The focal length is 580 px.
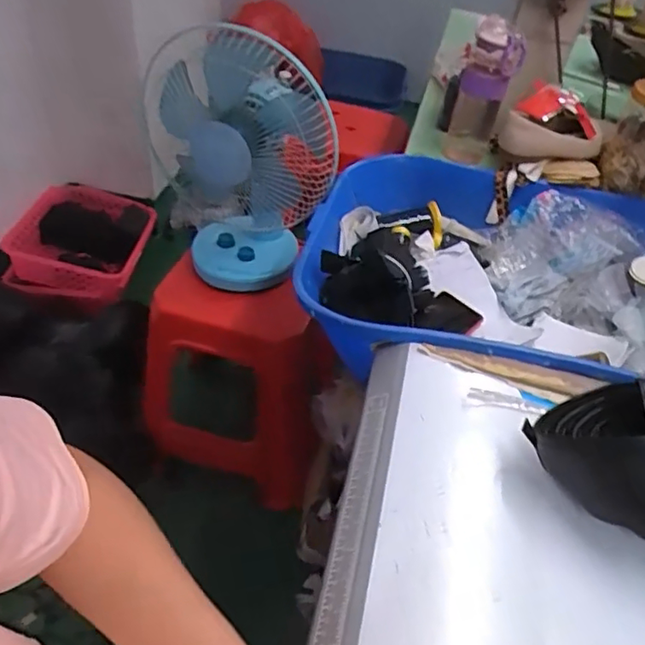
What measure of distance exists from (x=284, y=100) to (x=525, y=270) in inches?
18.60

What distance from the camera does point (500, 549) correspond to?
0.509 meters

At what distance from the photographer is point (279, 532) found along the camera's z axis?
4.199 feet

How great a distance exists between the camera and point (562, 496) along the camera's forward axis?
1.815ft

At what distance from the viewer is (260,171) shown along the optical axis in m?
0.977

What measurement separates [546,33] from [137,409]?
113.2 cm

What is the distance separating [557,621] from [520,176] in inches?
30.04

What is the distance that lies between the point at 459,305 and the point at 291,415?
1.466 ft

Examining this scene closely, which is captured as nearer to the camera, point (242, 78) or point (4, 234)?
point (242, 78)

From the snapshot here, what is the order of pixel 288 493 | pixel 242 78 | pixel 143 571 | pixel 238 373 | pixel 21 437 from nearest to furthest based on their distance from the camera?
pixel 21 437, pixel 143 571, pixel 242 78, pixel 288 493, pixel 238 373

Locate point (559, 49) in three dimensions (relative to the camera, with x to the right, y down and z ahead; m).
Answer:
(0.448, -0.516, 1.107)

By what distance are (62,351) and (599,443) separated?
3.813ft

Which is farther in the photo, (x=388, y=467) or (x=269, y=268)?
(x=269, y=268)

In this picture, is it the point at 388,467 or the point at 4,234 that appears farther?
the point at 4,234

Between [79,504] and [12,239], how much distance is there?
1.306 metres

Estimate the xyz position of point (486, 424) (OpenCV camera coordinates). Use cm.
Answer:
(16.6, 10.3, 59.0)

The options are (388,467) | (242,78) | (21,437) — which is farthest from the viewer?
(242,78)

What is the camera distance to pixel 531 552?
510 mm

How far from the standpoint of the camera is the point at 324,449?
1.181 m

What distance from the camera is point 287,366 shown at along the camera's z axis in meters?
1.129

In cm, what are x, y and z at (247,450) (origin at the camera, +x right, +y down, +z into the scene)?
(-15.9, 27.3, 124.4)

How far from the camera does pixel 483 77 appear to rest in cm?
101.5

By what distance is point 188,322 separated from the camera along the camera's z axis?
1.105 metres
